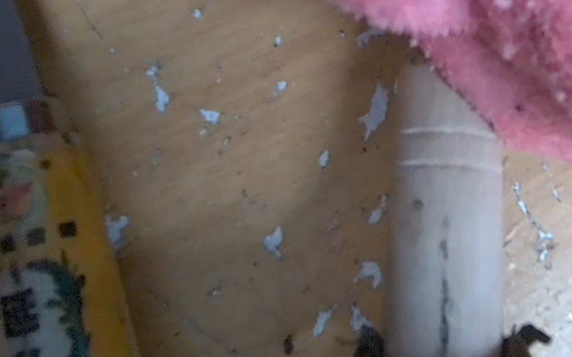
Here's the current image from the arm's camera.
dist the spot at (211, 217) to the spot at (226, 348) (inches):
1.2
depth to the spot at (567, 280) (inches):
4.7
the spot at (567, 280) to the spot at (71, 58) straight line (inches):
5.6
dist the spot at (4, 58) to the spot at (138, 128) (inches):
1.3
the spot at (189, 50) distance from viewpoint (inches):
5.4
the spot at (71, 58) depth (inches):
5.7
